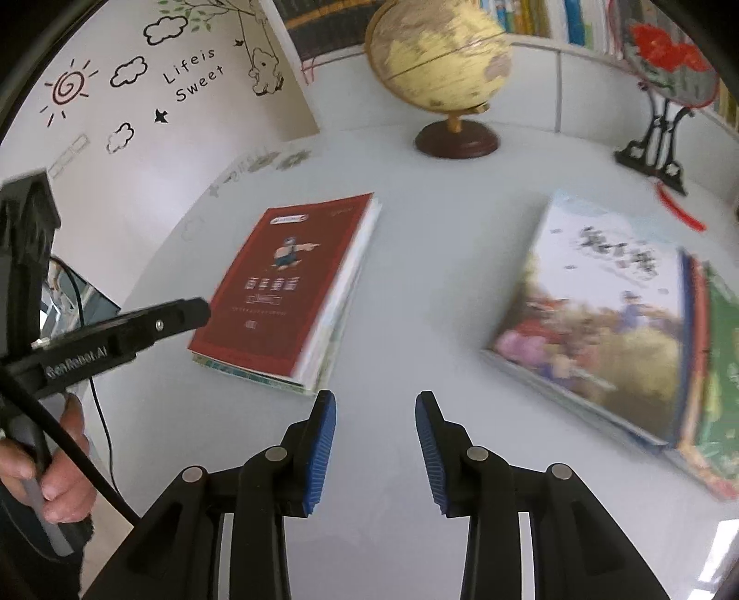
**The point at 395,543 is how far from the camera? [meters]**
0.156 m.

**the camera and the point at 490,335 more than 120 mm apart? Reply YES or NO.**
YES.

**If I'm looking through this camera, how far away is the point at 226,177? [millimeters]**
575 mm.

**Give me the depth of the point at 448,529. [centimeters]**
15.3 cm.

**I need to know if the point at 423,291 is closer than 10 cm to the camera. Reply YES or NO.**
NO.

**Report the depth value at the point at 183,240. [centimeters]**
46.5 cm.

